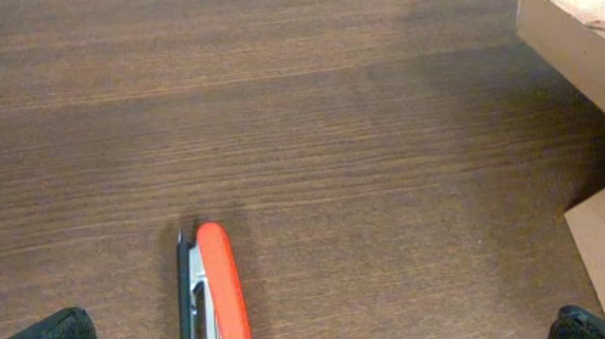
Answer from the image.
Would lifting the stapler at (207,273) straight up in the picture leave it on the right side of the image? no
If this image is rotated 90 degrees counterclockwise, would the stapler end up above or below the gripper? below
